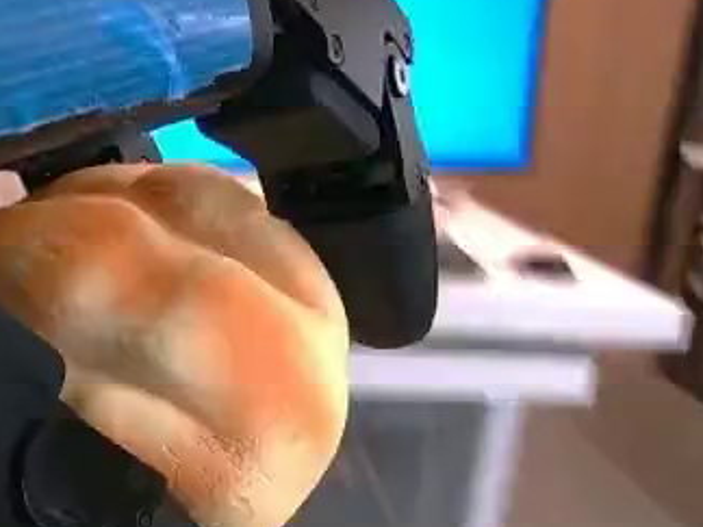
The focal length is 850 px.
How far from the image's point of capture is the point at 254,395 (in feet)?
0.401

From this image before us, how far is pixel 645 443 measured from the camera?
2659 millimetres

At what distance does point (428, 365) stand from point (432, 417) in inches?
9.54

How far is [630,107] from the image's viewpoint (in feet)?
11.133

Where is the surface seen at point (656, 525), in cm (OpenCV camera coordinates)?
(74.4, 64.5, 211.3)

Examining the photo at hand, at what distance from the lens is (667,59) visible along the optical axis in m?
3.373

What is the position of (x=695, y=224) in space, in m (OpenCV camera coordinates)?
(1.225, -0.135, 3.179)

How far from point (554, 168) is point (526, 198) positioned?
156 millimetres

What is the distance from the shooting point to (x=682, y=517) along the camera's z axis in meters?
2.174

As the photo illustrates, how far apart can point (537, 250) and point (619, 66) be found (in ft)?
7.241

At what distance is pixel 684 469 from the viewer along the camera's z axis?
2502 millimetres

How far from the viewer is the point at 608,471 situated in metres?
2.411

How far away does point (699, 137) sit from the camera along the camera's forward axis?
11.053 ft

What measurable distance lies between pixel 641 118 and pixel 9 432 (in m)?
3.550

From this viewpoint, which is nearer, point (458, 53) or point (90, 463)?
point (90, 463)

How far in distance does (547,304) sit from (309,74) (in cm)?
103.6

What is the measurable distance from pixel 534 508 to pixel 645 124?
184.4cm

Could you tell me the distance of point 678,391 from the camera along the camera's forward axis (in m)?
3.224

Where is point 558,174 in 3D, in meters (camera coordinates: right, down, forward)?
(0.796, -0.340, 3.419)
